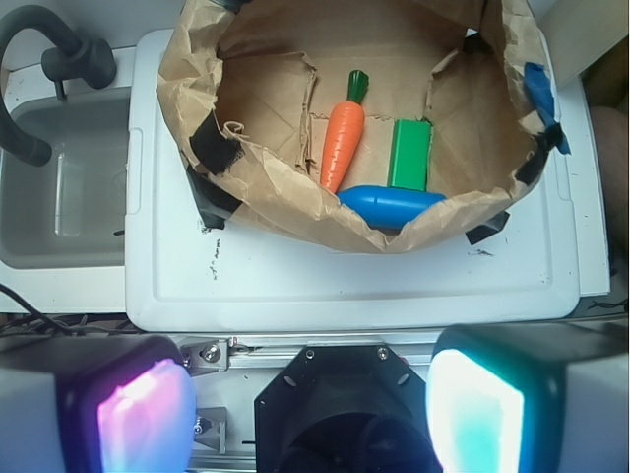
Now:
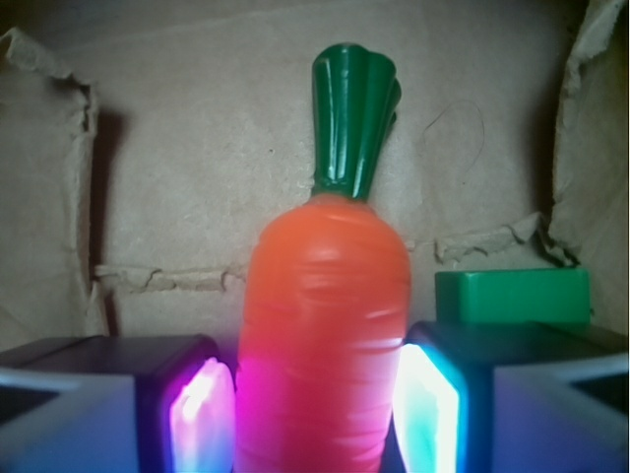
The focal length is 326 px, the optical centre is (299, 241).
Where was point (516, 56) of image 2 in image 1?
[417, 79]
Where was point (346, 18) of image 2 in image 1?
[374, 65]
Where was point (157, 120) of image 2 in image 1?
[326, 82]
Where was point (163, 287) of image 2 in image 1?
[322, 118]
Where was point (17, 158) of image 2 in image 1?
[290, 84]
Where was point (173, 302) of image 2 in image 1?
[324, 121]
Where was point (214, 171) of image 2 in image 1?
[337, 95]
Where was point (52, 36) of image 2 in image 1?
[300, 56]
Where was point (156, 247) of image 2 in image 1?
[322, 109]
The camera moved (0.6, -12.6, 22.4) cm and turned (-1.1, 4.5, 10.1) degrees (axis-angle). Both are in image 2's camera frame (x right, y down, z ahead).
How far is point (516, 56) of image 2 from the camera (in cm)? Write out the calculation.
Same point in image 1: (417, 79)
Lens distortion: too large to triangulate
Estimated depth ≈ 7.2 cm
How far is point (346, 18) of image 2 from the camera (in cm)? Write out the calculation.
Same point in image 1: (374, 65)
Lens distortion: too large to triangulate
Estimated depth ≈ 7.2 cm
